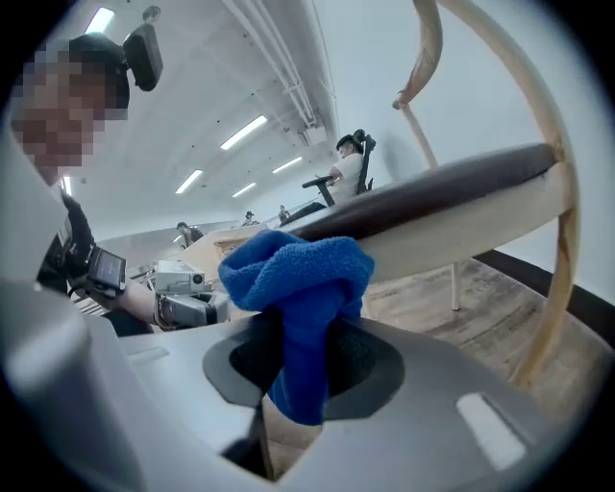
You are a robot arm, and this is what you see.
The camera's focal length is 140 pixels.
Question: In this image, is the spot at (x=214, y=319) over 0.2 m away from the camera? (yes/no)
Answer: No

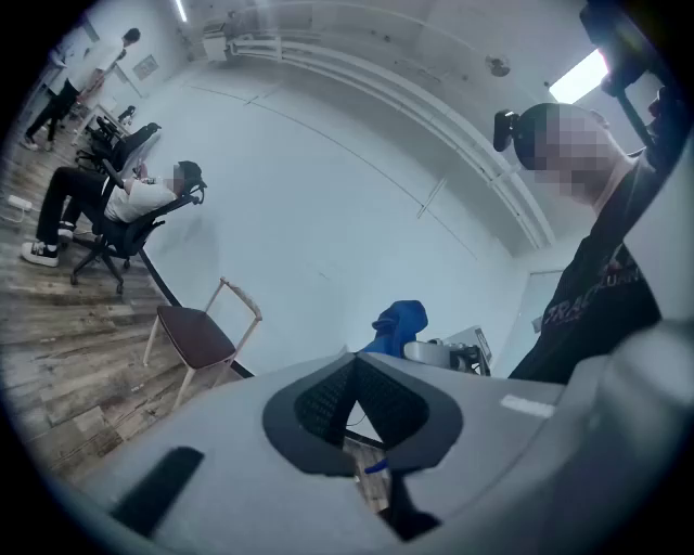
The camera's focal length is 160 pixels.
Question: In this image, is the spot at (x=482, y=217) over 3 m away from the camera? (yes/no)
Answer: No

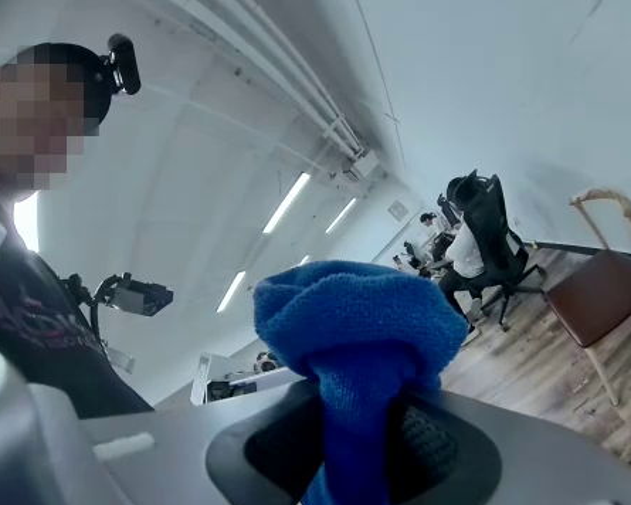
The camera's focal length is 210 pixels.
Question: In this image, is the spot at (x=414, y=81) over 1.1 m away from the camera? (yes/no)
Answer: Yes

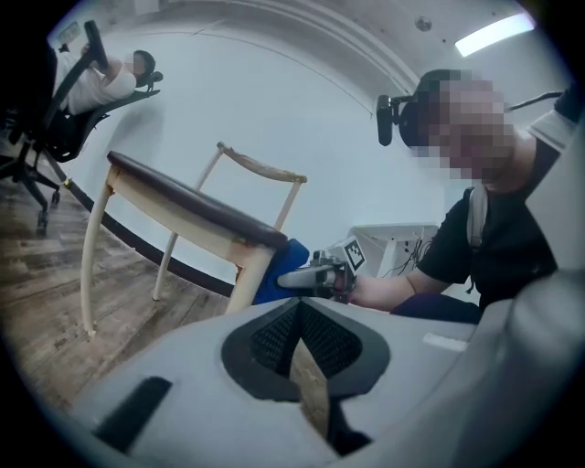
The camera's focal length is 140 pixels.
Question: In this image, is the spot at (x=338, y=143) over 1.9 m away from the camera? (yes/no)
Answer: No

